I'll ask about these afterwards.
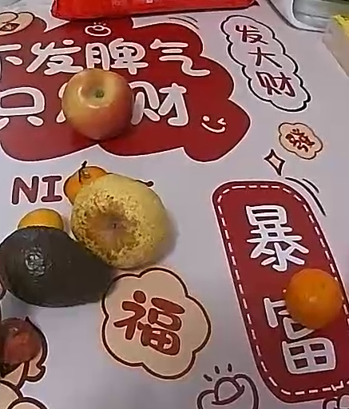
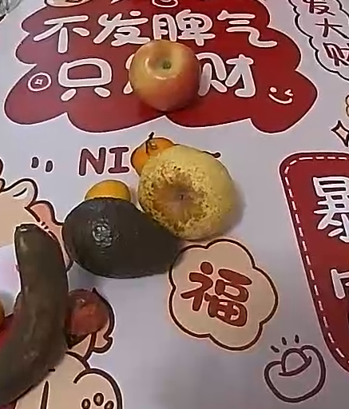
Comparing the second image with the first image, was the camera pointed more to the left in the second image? Yes.
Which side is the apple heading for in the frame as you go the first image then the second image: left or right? Right.
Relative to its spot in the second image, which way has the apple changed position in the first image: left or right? Left.
